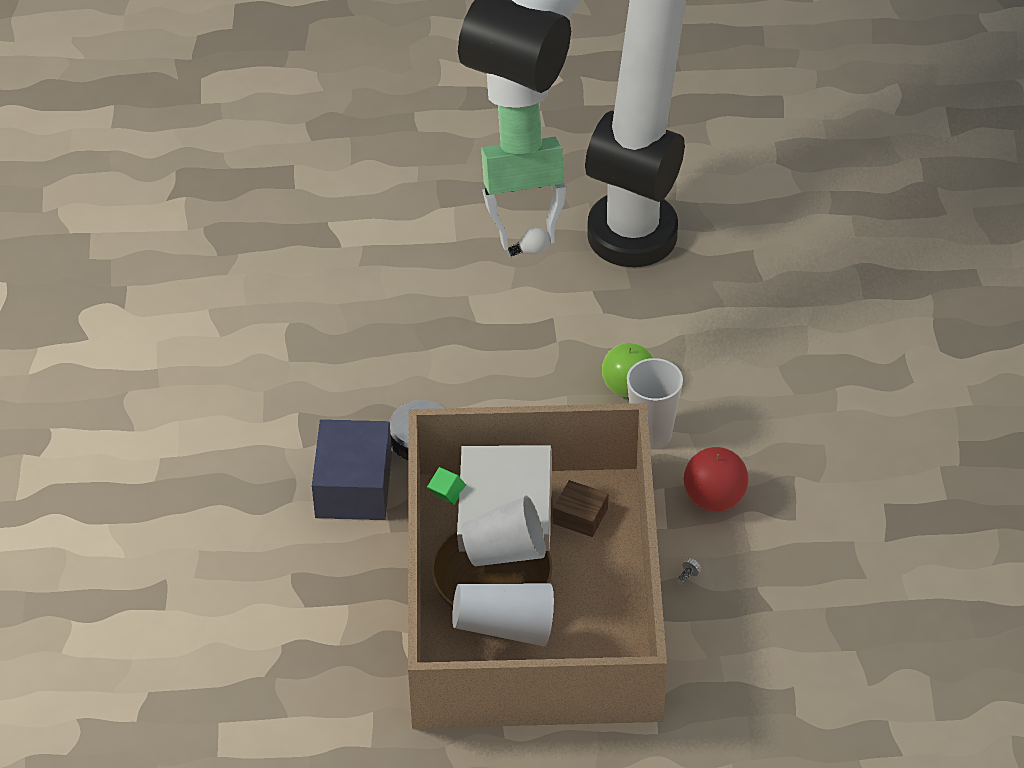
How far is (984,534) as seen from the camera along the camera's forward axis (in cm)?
333.3

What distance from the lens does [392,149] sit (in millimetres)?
3810

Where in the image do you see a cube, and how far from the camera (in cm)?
(446, 485), 325.0 cm

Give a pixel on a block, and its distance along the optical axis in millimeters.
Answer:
[580,508], 3323 millimeters

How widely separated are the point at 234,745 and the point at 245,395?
553mm

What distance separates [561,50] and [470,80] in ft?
2.44

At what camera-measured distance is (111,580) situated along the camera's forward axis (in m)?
3.30

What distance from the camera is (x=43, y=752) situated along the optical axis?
3.13 meters

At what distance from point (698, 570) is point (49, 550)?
0.82 meters

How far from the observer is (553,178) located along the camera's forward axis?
325.2 cm

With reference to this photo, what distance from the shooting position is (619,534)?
131.29 inches

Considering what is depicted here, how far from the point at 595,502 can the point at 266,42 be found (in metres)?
1.03

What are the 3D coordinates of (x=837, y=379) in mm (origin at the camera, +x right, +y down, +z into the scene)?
(433, -6, 3508)

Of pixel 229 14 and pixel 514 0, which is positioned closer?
pixel 514 0

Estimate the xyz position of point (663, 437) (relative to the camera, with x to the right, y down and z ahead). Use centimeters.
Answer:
(19.6, 6.9, 341.4)

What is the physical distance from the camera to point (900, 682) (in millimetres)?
3184

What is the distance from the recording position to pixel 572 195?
12.281ft

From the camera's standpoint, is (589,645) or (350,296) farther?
(350,296)
